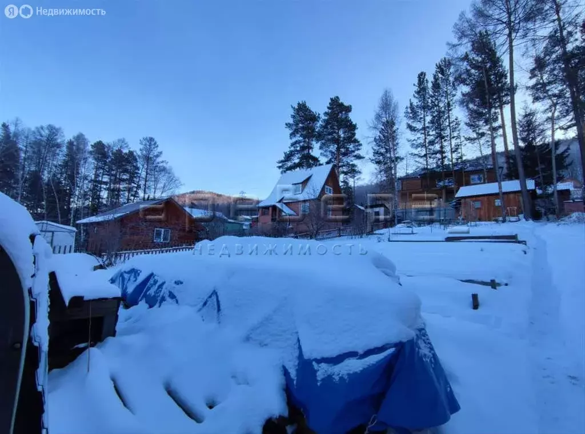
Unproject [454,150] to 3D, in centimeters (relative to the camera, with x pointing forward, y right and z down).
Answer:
(2891, 1790, -732)

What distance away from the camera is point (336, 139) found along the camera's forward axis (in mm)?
28078

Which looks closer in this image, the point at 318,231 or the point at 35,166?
the point at 318,231

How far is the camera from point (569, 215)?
1465 centimetres

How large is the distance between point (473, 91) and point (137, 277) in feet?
83.6

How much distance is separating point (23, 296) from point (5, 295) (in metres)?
0.03

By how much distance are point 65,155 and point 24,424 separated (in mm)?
30148

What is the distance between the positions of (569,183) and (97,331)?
4077cm

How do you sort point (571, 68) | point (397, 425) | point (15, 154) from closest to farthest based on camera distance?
point (397, 425) → point (571, 68) → point (15, 154)

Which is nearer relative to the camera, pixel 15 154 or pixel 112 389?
pixel 112 389

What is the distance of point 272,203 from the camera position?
75.6 ft

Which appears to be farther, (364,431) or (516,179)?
(516,179)

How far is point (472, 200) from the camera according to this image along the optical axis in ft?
77.8

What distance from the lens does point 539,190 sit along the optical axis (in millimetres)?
24156

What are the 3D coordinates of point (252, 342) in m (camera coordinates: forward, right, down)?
(1.74, -0.27, 0.84)

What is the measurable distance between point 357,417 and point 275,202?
22.0 m

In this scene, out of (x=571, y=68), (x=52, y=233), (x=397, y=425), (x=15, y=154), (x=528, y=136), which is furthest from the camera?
(x=528, y=136)

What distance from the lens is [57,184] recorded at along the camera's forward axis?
22.8m

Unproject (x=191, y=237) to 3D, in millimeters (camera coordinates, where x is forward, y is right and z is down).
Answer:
(19406, -7480, 1483)

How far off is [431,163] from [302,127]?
1519 centimetres

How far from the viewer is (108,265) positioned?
912 centimetres

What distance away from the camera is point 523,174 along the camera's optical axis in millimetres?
16453

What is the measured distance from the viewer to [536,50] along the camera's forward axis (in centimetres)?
1524
